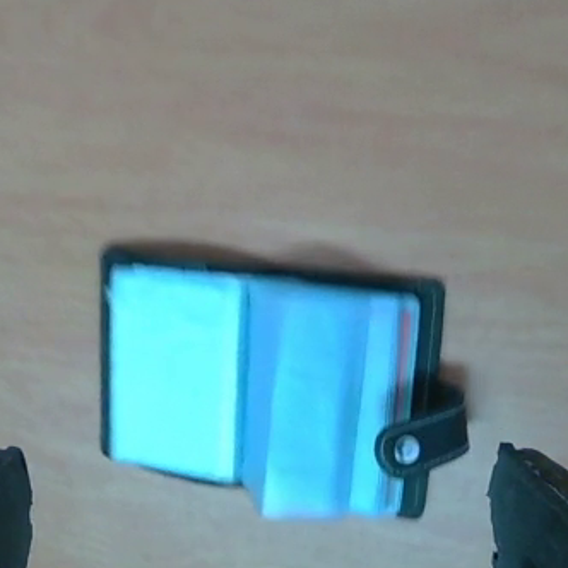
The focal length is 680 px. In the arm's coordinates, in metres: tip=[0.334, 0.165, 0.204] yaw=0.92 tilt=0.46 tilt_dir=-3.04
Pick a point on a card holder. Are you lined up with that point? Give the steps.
Card holder: pixel (281, 380)
Where the gripper would land: (411, 276)
Offset right in the image: about -0.049 m
Offset up in the image: about -0.044 m
Image right, in the arm's axes = (cos(yaw), sin(yaw)) = (cos(0.92), sin(0.92)) = (0.606, 0.796)
Image up, in the arm's axes = (-sin(yaw), cos(yaw)) = (-0.796, 0.606)
Move = offset right * image right + offset up * image up = -0.049 * (0.606, 0.796) + (-0.044) * (-0.796, 0.606) = (0.005, -0.066) m
Target = tip + move = (0.334, 0.165) + (0.005, -0.066) = (0.339, 0.099) m
Length of the move = sqrt(0.005^2 + (-0.066)^2) = 0.066 m
Lined up (within 0.02 m)? 0.066 >= 0.02, so no
